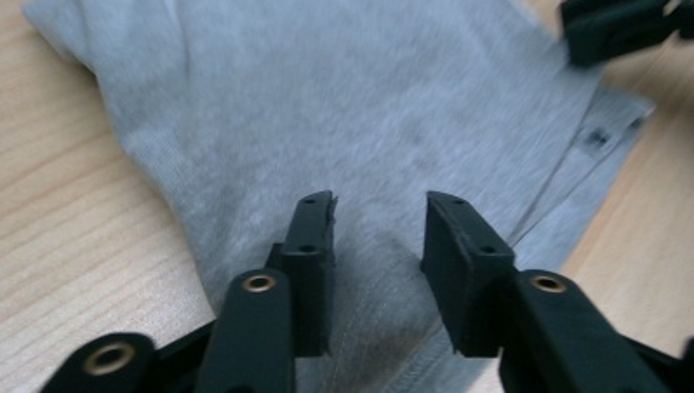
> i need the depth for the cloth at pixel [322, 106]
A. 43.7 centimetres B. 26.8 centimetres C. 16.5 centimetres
C.
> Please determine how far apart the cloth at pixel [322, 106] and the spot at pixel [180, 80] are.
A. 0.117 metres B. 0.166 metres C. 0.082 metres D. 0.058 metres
D.
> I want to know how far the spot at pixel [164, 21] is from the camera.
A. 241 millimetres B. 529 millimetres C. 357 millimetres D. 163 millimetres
D.
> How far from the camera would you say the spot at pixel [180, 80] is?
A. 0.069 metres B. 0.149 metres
B.
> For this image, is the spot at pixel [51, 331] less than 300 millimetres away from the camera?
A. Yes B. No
A.
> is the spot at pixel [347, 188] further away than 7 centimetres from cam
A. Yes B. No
A.
